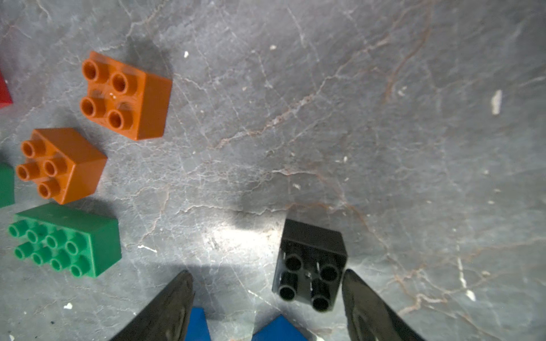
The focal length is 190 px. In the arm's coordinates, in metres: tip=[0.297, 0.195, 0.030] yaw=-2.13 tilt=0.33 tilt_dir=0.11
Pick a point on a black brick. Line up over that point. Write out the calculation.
Black brick: at (310, 266)
Going straight down, the gripper lands at: (276, 251)
Offset right in the image ≈ 0.019 m
Offset up in the image ≈ 0.009 m (measured in the arm's xy plane; from this camera angle, the point appears below the landing spot)
Image right, in the arm's axes = (cos(yaw), sin(yaw)) = (cos(-2.13), sin(-2.13)) = (-0.531, -0.848)
Image up, in the arm's axes = (-sin(yaw), cos(yaw)) = (0.848, -0.531)
Move = offset right * image right + offset up * image up = 0.019 * (-0.531, -0.848) + 0.009 * (0.848, -0.531) = (-0.002, -0.021) m
Target = tip + move = (0.297, 0.195) + (-0.002, -0.021) = (0.295, 0.174) m
Length of the move = sqrt((-0.002)^2 + (-0.021)^2) = 0.021 m
Lined up before the move (within 0.02 m)? 0.021 >= 0.02, so no
